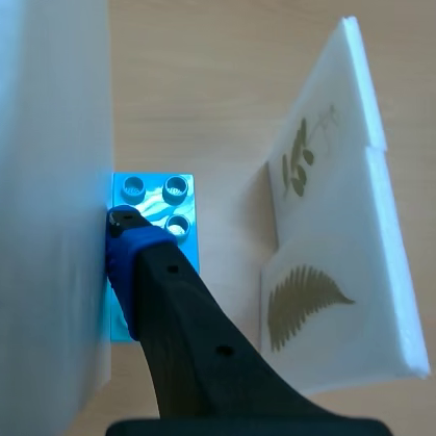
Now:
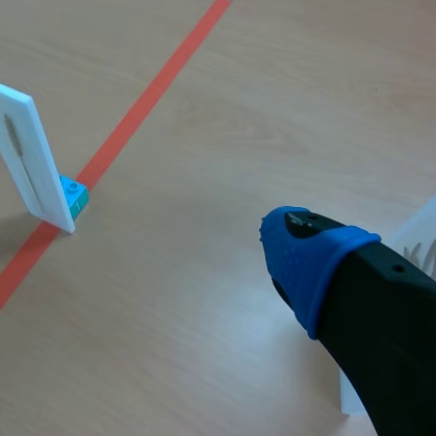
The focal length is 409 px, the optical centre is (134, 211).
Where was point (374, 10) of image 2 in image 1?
out of view
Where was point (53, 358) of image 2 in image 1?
out of view
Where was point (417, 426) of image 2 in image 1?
on the gripper
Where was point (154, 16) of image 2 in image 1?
out of view
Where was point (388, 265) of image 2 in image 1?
on the gripper
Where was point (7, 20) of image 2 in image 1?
out of view
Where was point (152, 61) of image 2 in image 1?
out of view
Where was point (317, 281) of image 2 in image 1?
on the gripper
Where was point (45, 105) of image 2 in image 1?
out of view
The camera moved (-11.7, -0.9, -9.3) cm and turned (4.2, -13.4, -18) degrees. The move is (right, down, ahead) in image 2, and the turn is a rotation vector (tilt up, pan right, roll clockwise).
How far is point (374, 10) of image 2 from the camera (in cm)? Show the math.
Same point in image 1: out of view, so can't triangulate
Estimated depth ≈ 48.5 cm
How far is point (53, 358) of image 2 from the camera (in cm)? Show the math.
Same point in image 1: out of view, so can't triangulate
Estimated depth ≈ 30.1 cm
